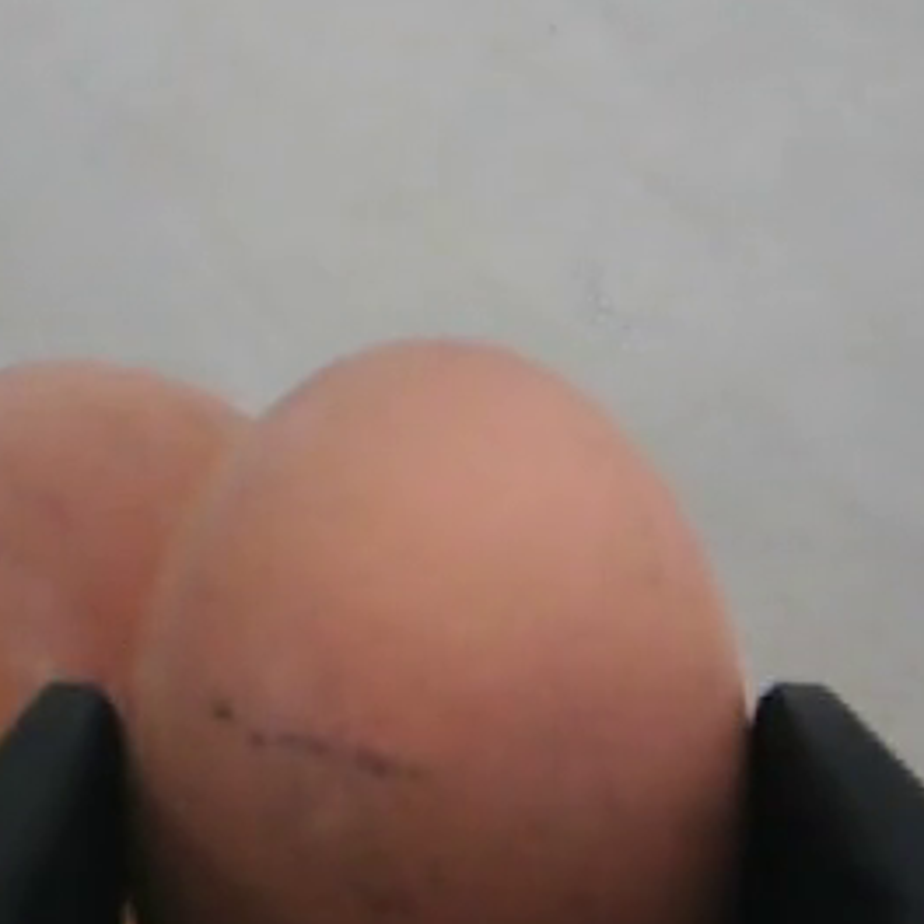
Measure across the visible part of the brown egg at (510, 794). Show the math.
Real size ≈ 3.7 cm
Edge pixels: (138, 794), (740, 794)
Apparent size = 740 - 138 = 602 px
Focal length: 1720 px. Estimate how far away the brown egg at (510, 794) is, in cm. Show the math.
Distance = focal length × real size / apparent size = 1720 × 3.7 / 602 = 10.6 cm
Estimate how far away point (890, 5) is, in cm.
33.6
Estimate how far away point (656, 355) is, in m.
0.264
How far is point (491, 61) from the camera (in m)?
0.337
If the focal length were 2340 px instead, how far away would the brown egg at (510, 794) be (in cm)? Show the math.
Distance = focal length × real size / apparent size = 2340 × 3.7 / 602 = 14.4 cm
